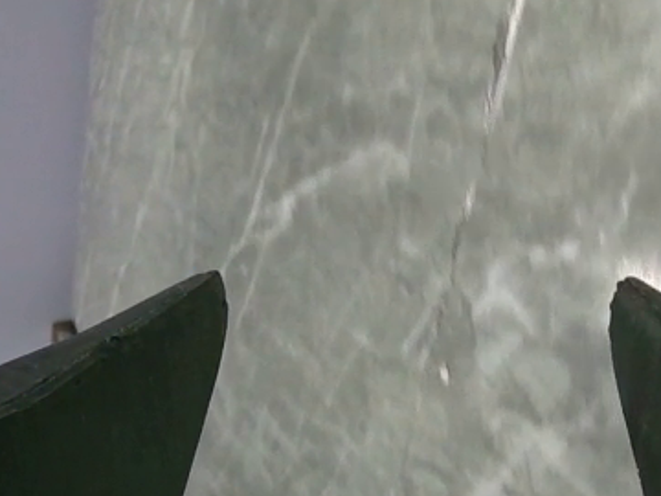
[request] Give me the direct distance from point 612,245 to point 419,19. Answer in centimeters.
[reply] 10.6 cm or so.
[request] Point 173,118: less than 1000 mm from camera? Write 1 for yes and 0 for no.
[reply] 1
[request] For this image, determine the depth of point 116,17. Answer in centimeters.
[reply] Roughly 56.2 cm from the viewpoint.
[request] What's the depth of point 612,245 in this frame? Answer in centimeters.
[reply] Estimated at 16.7 cm.
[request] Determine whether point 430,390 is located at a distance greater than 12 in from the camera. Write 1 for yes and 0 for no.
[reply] 0
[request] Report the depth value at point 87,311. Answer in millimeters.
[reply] Its depth is about 663 mm.
